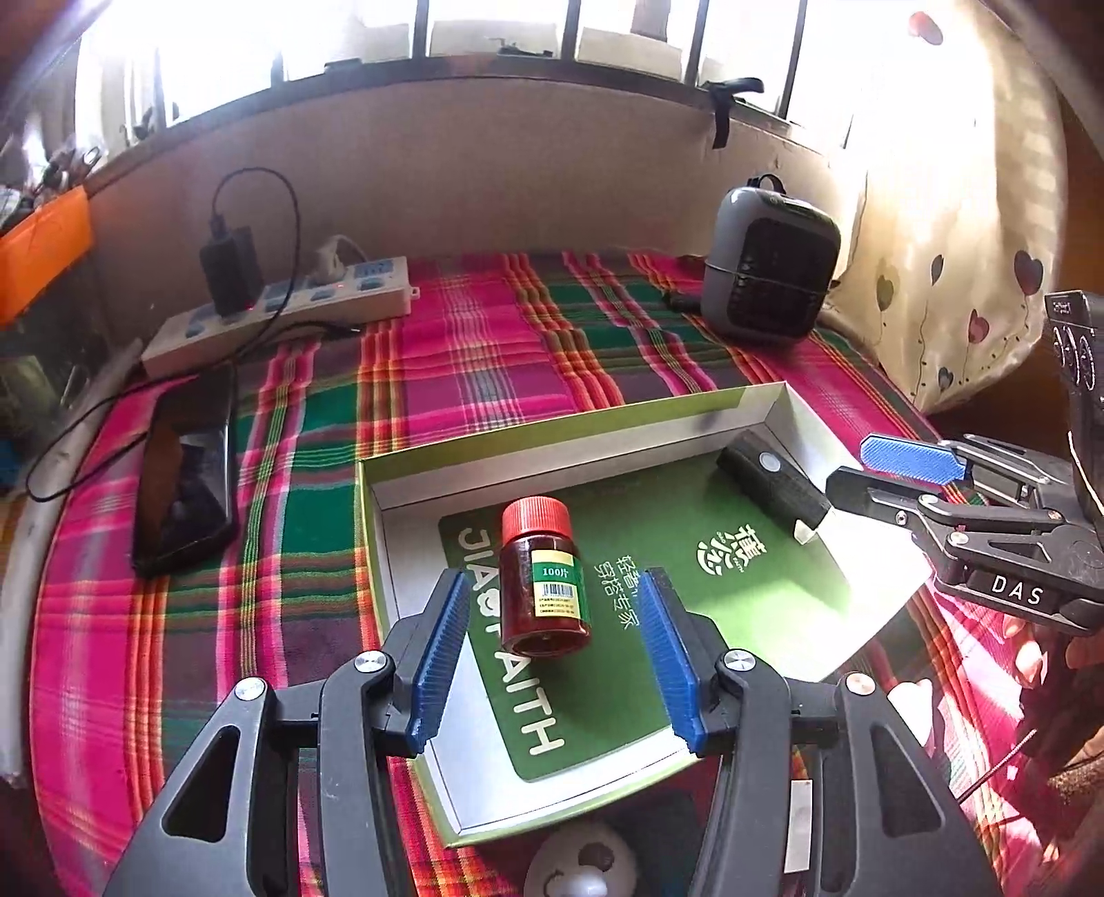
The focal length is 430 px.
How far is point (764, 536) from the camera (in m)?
0.194
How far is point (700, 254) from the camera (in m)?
0.450
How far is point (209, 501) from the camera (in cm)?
16.7
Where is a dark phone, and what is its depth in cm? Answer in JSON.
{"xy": [185, 509], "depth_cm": 16.1}
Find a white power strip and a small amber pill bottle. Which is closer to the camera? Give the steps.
White power strip: pixel (373, 291), depth ≈ 28.3 cm
Small amber pill bottle: pixel (546, 618), depth ≈ 12.8 cm
Depths: 12.8 < 28.3
Closer to the camera: small amber pill bottle
